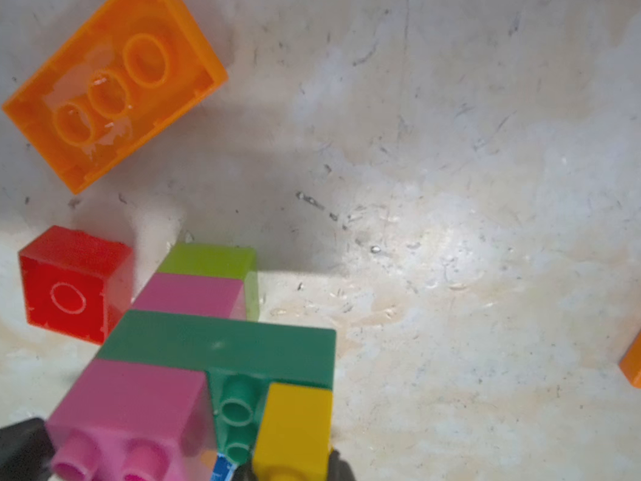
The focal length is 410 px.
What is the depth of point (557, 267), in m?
0.139
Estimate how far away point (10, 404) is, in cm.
22.3
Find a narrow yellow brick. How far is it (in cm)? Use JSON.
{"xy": [293, 447], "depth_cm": 8.0}
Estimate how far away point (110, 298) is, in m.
0.146
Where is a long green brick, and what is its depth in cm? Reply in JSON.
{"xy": [248, 356], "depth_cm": 10.2}
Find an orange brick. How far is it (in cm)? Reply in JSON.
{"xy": [135, 69], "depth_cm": 11.5}
